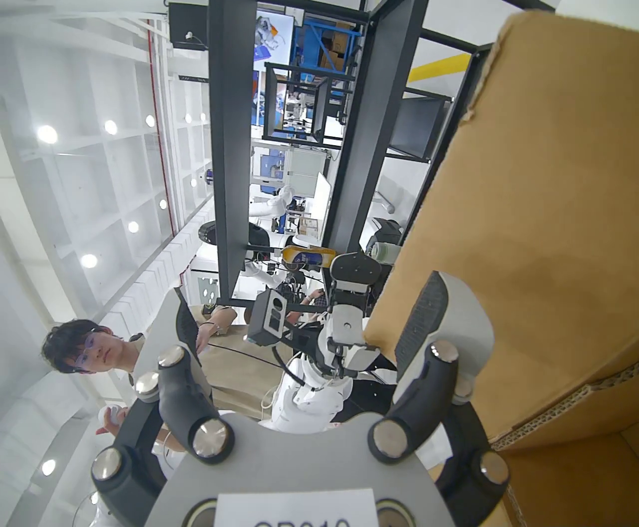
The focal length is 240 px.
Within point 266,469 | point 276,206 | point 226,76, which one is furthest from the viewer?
point 276,206

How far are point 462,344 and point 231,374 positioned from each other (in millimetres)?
897

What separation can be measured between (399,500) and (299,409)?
1.296 ft

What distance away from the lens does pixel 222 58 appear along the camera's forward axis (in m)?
0.412

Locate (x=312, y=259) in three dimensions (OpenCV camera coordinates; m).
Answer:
(0.006, -0.018, 0.771)

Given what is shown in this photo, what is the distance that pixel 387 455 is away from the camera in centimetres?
5.3

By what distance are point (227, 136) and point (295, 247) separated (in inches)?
15.02

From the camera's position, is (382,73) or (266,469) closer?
(266,469)

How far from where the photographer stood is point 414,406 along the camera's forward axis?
0.060 metres

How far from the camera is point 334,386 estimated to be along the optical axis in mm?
356

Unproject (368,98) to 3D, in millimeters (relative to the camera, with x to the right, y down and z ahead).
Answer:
(148, -423, 585)

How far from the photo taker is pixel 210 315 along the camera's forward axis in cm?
94.6

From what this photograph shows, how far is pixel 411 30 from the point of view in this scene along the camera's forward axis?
381 millimetres

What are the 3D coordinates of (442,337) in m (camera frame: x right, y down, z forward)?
(0.039, 0.021, 0.070)

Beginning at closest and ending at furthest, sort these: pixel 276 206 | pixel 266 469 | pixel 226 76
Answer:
pixel 266 469 < pixel 226 76 < pixel 276 206

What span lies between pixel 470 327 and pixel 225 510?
0.249ft

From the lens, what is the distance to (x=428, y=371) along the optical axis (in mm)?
65

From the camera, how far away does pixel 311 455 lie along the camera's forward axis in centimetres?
5.8

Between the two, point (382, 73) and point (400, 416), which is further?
point (382, 73)

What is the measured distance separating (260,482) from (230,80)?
23.90 inches

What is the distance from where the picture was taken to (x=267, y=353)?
0.900 metres

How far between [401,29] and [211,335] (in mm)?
1013
